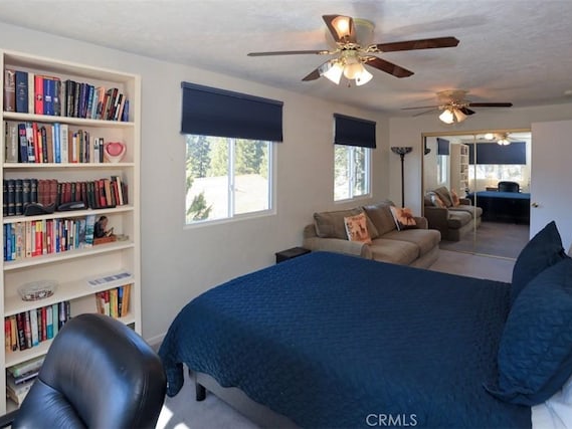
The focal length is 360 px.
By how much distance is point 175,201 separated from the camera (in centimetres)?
326

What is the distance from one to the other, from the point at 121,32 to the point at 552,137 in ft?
17.3

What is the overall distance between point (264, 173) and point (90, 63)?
200 centimetres

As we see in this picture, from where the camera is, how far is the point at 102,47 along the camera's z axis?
273 cm

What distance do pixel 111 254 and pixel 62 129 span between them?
0.98 metres

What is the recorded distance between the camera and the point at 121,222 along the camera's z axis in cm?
287

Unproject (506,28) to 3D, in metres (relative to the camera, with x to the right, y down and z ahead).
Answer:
(1.44, -1.22, 2.32)

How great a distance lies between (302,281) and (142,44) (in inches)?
82.6

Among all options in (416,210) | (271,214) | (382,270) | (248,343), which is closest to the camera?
(248,343)

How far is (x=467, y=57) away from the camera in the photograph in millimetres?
2931

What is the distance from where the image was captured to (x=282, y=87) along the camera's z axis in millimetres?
4115

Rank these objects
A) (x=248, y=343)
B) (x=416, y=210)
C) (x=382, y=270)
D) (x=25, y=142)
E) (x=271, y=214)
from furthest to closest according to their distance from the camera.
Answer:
(x=416, y=210), (x=271, y=214), (x=382, y=270), (x=25, y=142), (x=248, y=343)

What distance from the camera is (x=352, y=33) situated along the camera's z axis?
1989 millimetres

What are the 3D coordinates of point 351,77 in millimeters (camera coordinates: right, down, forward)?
(419, -873, 2286)

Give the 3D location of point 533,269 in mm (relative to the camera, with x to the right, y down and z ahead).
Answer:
(1362, 304, 1944)

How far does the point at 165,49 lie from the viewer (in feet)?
9.20

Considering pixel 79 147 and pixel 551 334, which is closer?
pixel 551 334

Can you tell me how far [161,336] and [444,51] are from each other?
11.0 ft

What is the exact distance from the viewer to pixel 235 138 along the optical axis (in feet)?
12.0

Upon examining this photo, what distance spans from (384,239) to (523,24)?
3080 millimetres

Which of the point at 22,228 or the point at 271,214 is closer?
the point at 22,228

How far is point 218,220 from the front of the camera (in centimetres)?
367

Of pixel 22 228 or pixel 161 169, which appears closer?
pixel 22 228
